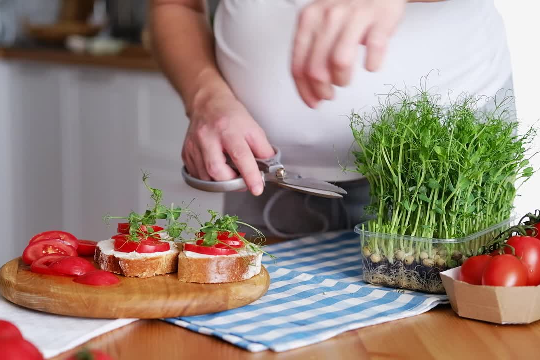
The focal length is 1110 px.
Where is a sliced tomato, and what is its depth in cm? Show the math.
Pixel: (46, 250)
Opposite edges: (22, 253), (74, 248)
Size in the image = √((74 − 22)² + (253 − 248)²) = 52 px
Real size ≈ 5.9 cm
Distance = focal length × real size / size in the image = 1110 × 5.9 / 52 = 125.9 cm
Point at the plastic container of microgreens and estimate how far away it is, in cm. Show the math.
Pixel: (418, 256)
Opposite edges: (363, 265), (514, 224)
Size in the image = √((514 − 363)² + (265 − 224)²) = 156 px
Real size ≈ 17.4 cm
Distance = focal length × real size / size in the image = 1110 × 17.4 / 156 = 123.8 cm
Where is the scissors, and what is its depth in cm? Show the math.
Pixel: (269, 175)
Opposite edges: (182, 175), (346, 192)
Size in the image = √((346 − 182)² + (192 − 175)²) = 165 px
Real size ≈ 19.0 cm
Distance = focal length × real size / size in the image = 1110 × 19.0 / 165 = 127.8 cm
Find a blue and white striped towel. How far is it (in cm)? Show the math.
Pixel: (311, 298)
Opposite edges: (167, 321), (444, 296)
Size in the image = √((444 − 167)² + (321 − 296)²) = 278 px
Real size ≈ 30.1 cm
Distance = focal length × real size / size in the image = 1110 × 30.1 / 278 = 120.2 cm
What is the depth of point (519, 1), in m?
1.47
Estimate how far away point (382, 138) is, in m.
1.22
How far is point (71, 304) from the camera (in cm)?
113.5
